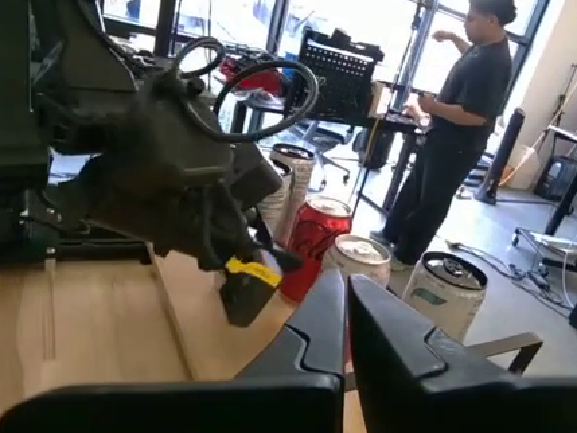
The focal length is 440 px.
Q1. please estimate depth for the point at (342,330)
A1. I'd estimate 7.2cm.

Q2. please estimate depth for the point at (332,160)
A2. I'd estimate 363.8cm.

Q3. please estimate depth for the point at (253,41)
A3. I'd estimate 365.7cm.

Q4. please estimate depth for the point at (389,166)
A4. I'd estimate 372.9cm.

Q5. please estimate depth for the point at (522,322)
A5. I'd estimate 239.6cm.

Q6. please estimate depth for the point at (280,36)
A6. I'd estimate 372.3cm.

